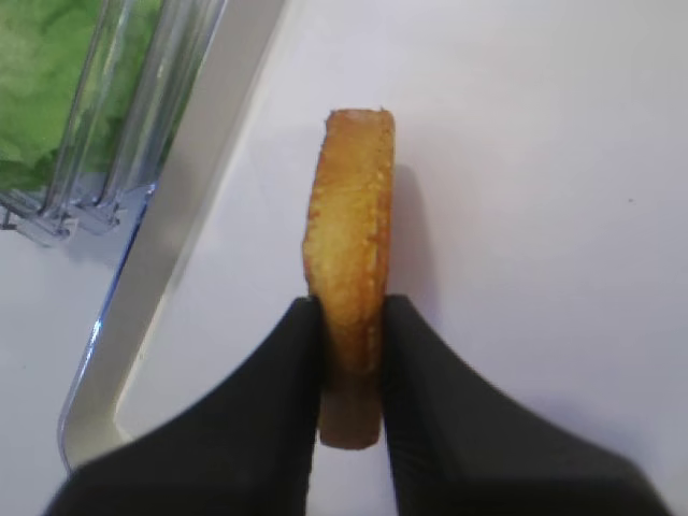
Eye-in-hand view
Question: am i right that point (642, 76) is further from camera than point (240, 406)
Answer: yes

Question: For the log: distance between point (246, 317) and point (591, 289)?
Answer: about 13.8 cm

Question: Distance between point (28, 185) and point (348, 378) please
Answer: about 12.0 cm

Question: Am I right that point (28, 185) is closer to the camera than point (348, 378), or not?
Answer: no

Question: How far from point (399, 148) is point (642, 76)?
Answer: about 8.3 cm

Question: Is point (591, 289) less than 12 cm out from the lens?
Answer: no

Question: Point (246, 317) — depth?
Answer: about 23.0 cm

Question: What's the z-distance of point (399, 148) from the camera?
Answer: about 20.0 cm

